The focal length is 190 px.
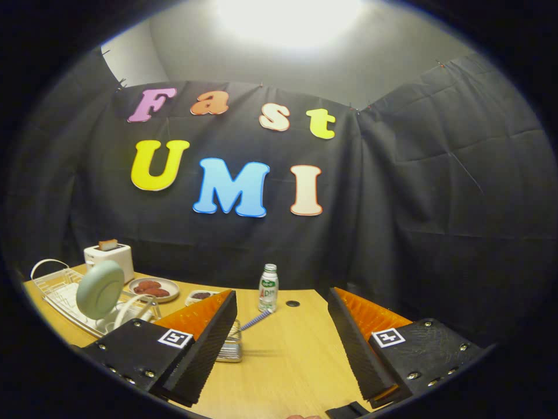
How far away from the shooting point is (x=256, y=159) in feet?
3.14

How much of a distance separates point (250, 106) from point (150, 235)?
3.226 feet

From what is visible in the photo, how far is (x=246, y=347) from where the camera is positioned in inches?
13.09

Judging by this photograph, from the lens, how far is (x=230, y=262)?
86.5 cm

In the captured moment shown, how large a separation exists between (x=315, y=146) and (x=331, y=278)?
86.6 cm

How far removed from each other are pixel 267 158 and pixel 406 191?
2.361ft

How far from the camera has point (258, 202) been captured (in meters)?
0.94

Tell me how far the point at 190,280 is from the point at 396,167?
1.20 metres

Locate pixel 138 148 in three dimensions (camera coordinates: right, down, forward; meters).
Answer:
(-0.783, -0.397, 0.787)

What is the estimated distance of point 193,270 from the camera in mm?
809

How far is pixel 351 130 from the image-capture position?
3.563 feet

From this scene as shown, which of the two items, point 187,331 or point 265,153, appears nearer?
point 187,331

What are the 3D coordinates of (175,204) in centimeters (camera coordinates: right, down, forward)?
(-50.1, -3.2, 82.6)

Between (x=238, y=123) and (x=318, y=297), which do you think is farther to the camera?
(x=238, y=123)

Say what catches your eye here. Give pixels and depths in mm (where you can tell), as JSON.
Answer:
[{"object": "toaster", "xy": [114, 255]}, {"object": "wire dish rack", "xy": [61, 294]}, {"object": "wooden table", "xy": [288, 361]}, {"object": "small bottle", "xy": [268, 288], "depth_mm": 554}]

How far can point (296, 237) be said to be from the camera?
3.128 ft

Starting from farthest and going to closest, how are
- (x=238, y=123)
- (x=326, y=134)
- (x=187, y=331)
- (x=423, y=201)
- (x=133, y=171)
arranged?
(x=326, y=134) → (x=238, y=123) → (x=133, y=171) → (x=423, y=201) → (x=187, y=331)

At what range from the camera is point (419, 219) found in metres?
0.65
